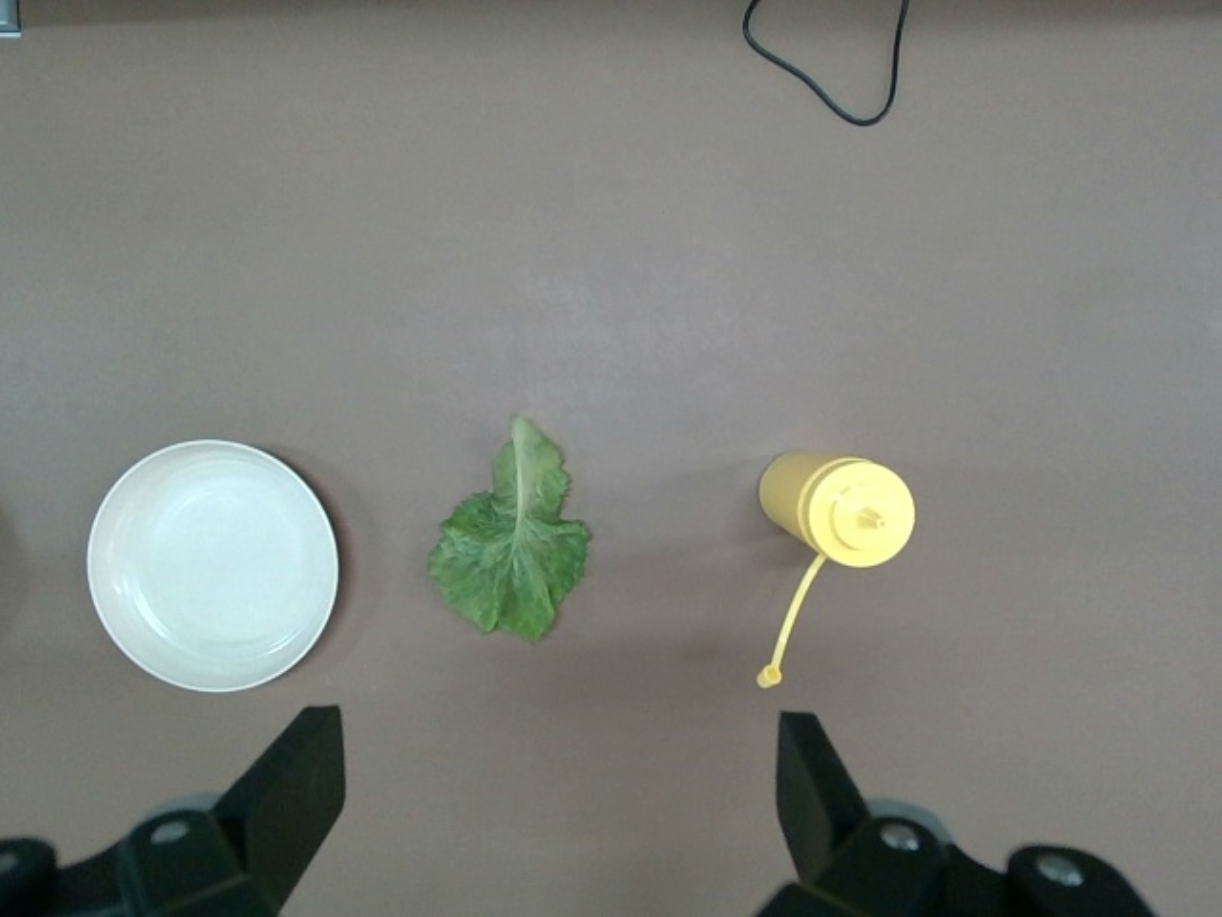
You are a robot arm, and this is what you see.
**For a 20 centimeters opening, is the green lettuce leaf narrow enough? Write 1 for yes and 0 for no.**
1

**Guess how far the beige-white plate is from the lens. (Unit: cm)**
59.0 centimeters.

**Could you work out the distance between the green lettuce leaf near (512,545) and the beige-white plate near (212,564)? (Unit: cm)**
24.4 centimeters.

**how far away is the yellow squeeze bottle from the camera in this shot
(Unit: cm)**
41.9 centimeters.

